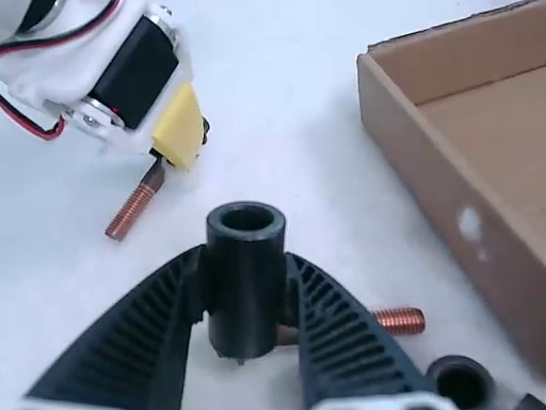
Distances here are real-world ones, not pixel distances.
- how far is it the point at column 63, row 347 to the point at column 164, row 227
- Measured in 3D, the distance from the point at column 63, row 347 to the point at column 164, row 227 is 67 mm.
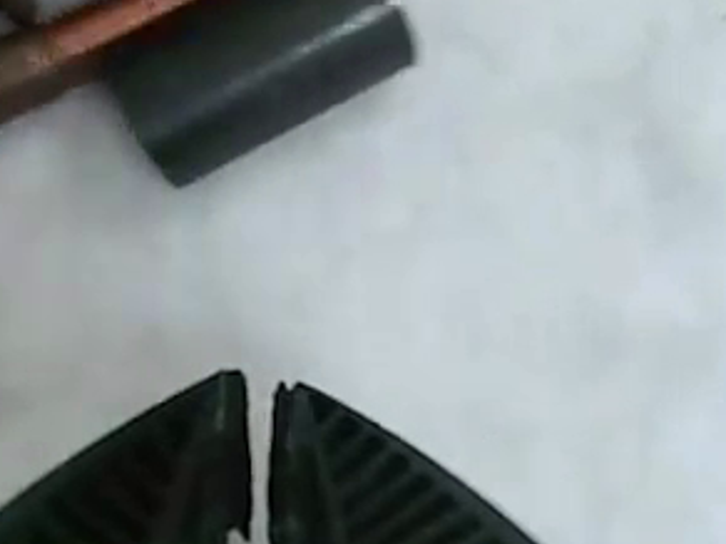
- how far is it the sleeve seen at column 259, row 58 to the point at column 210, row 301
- Measured in 3D, the distance from the sleeve seen at column 259, row 58 to the point at column 210, row 301 is 31 mm.
